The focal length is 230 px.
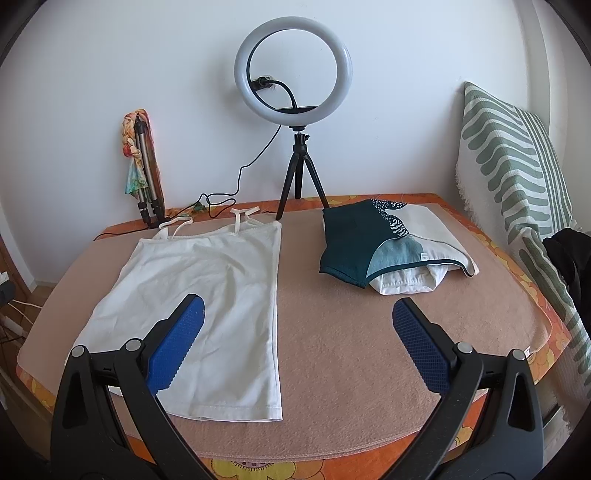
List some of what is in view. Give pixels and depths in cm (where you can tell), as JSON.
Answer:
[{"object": "table", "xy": [351, 332], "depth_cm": 27.1}, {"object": "striped cushion", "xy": [517, 166]}, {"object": "ring light", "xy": [294, 67]}]

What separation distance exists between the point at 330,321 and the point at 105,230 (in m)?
0.80

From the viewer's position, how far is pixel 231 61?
0.43 meters

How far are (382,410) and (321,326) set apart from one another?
139mm

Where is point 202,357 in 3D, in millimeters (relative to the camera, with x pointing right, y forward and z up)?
(-119, 239, -158)

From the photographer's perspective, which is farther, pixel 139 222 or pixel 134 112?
pixel 139 222

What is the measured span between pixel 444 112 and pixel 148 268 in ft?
2.89

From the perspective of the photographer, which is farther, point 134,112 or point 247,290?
point 134,112

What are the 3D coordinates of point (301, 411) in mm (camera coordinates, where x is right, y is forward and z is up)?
(5, 186, -189)

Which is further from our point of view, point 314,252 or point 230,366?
point 314,252

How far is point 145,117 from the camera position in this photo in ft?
1.47

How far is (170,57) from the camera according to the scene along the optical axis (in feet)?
1.28

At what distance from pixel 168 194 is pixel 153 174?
93 mm

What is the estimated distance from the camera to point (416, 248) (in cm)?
33.4

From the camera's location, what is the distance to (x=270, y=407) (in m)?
0.18

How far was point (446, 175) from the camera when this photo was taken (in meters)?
0.64

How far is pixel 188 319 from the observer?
88 mm

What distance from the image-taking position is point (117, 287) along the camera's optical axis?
31.5cm
